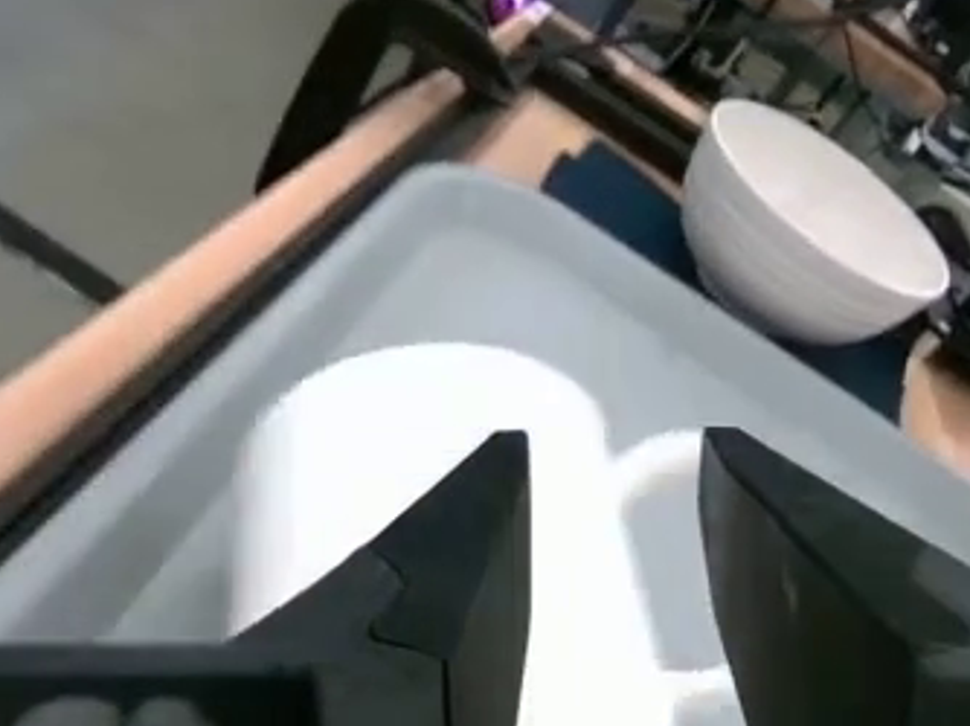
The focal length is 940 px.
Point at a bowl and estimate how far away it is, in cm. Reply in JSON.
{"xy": [820, 265], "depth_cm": 43.4}
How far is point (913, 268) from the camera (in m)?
0.493
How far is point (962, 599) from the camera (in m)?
0.066
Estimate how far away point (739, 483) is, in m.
0.090
